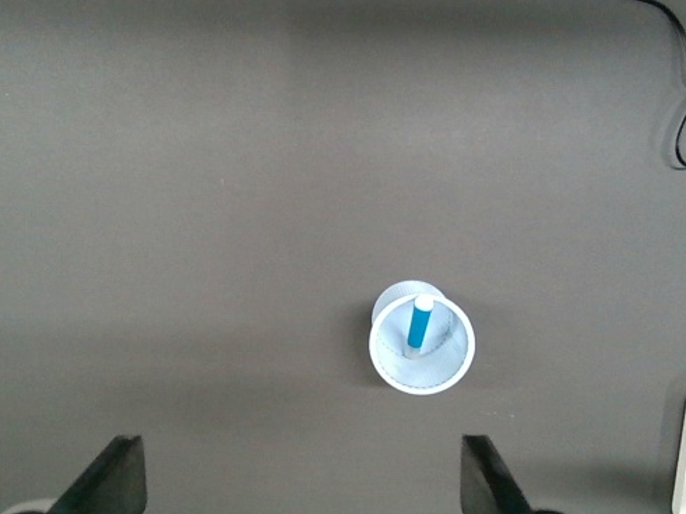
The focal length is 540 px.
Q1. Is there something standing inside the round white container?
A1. Yes, a blue and white pen-like object is inside it.

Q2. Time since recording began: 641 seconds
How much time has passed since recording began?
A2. 641 seconds have passed since recording began.

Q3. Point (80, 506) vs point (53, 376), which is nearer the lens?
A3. point (80, 506)

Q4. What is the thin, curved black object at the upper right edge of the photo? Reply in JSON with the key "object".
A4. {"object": "cable"}

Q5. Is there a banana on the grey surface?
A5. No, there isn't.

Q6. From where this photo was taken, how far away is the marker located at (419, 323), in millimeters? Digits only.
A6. 500

